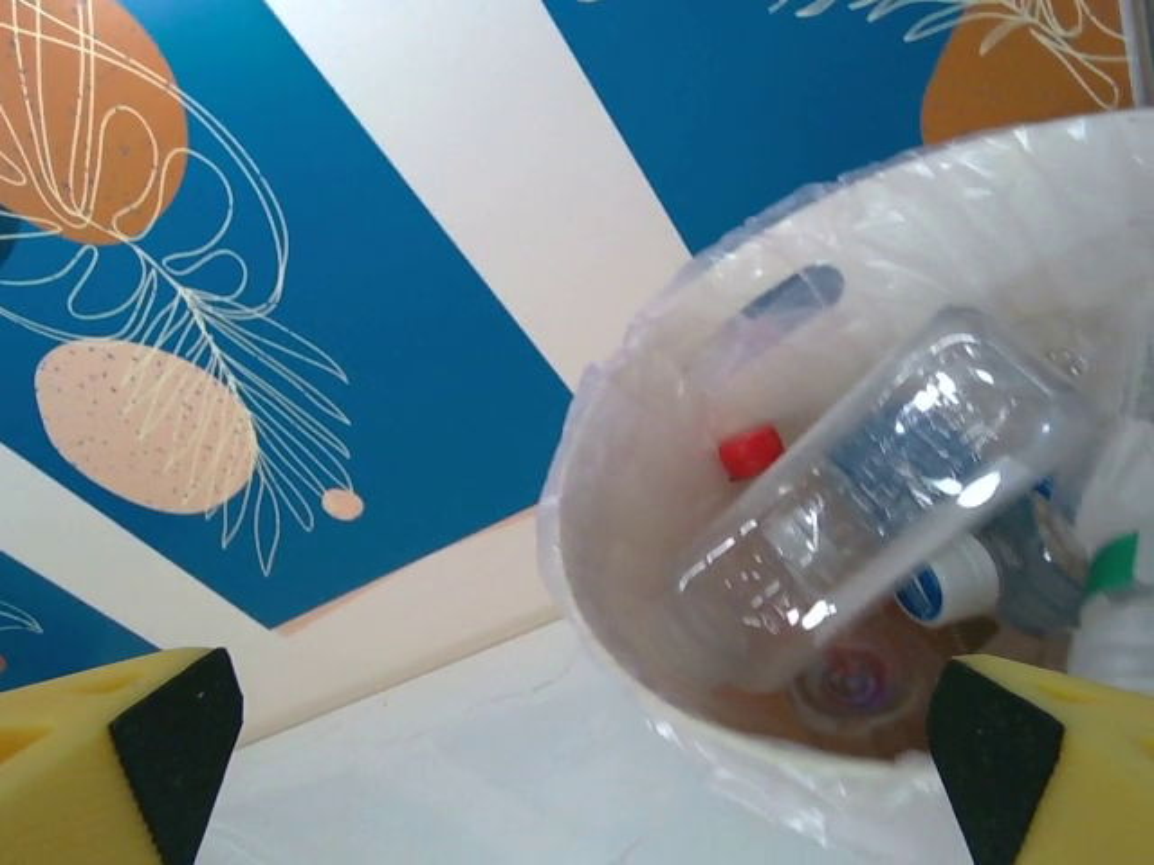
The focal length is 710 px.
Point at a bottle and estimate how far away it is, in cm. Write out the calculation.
Pixel: (960, 418)
Opposite edges: (680, 663), (1037, 358)
Size in pixels = √((1037 − 680)² + (663 − 358)²) = 470 px
Real size ≈ 15.0 cm
Depth = focal length × real size ÷ size in pixels = 710 × 15.0 ÷ 470 = 22.7 cm
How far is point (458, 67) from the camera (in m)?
0.39
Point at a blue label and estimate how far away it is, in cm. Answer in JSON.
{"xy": [920, 595], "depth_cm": 23.8}
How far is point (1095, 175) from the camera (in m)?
0.27
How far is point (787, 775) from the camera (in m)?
0.16
